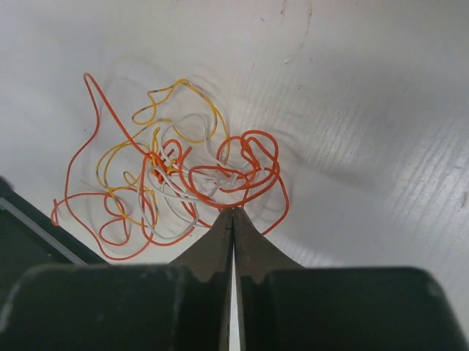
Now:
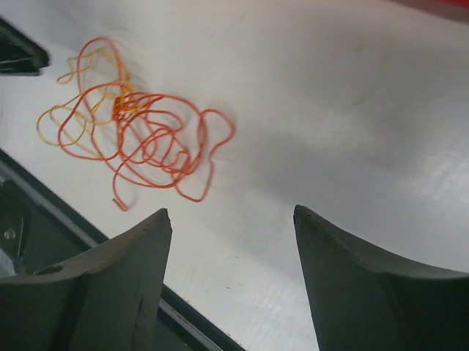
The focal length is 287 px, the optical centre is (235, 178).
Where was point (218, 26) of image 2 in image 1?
[159, 10]
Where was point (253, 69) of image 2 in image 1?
[192, 45]
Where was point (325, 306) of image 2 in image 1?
on the gripper
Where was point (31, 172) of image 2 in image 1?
out of view
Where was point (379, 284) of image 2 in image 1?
on the gripper
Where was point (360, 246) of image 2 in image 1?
on the gripper
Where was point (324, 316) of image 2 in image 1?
on the gripper
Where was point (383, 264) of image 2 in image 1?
on the gripper
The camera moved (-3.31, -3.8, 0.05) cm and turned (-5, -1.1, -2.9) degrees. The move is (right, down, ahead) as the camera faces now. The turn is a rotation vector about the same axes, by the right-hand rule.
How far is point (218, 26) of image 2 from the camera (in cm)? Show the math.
In image 1: (159, 10)
Lens distortion: small
With the camera's turn undone = (159, 10) rotated by (5, 1.1, 2.9) degrees = (170, -28)
Parallax in y = -28 - 26 = -54 px
Pixels from centre = -28 - 178 = -206 px
Depth = (focal length · move down - pixels from centre · move ahead) / parallax = (287 · (-3.8) - (-206) · 0.05) / (-54) = (-1090.6 - (-10.3)) / (-54) = -1080.3 / (-54) = 20.0 cm
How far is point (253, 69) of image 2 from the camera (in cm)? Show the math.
In image 1: (192, 45)
Lens distortion: small
With the camera's turn undone = (192, 45) rotated by (5, 1.1, 2.9) degrees = (203, 12)
Parallax in y = 12 - 69 = -57 px
Pixels from centre = 12 - 178 = -166 px
Depth = (focal length · move down - pixels from centre · move ahead) / parallax = (287 · (-3.8) - (-166) · 0.05) / (-57) = (-1090.6 - (-8.3)) / (-57) = -1082.3 / (-57) = 19.0 cm
